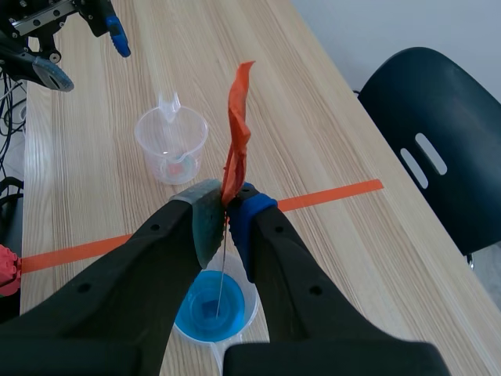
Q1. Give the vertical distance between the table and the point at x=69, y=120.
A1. around 0.000 metres

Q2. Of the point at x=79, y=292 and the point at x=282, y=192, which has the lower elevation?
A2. the point at x=282, y=192

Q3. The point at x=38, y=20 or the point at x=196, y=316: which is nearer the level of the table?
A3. the point at x=196, y=316

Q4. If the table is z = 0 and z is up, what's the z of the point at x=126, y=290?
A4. around 0.330 metres

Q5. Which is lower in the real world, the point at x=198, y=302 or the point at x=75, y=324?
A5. the point at x=198, y=302

